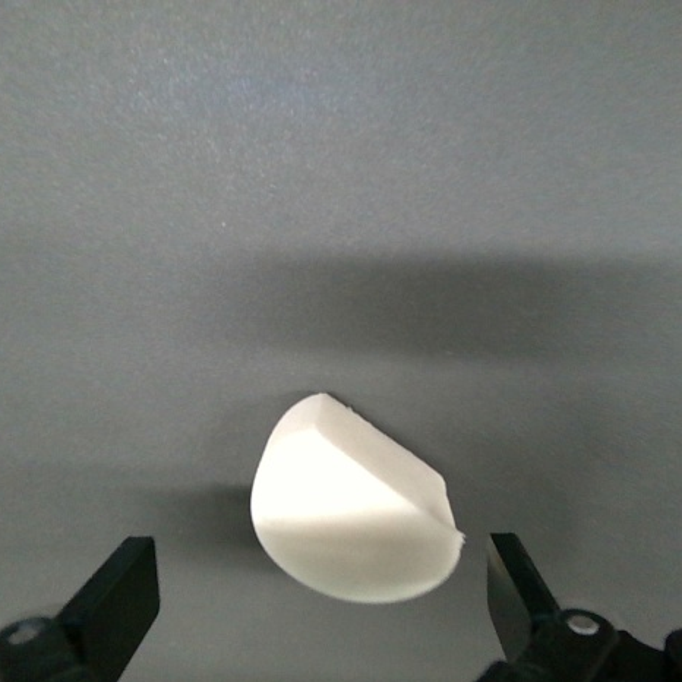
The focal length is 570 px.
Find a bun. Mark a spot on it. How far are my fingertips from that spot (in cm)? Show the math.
Where the fingertips would meet: at (324, 572), depth ≈ 16.4 cm
Bun: at (351, 502), depth ≈ 15.6 cm
Ahead = object depth − fingertip depth = 15.6 − 16.4 = -0.8 cm
Right of the fingertips ≈ 0.8 cm
Down from the fingertips ≈ -2.2 cm
Total distance = √(ahead² + right² + down²) = √((-0.8)² + 0.8² + (-2.2)²) = 2.5 cm
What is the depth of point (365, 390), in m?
0.180
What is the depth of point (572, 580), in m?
0.198
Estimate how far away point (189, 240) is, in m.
0.167
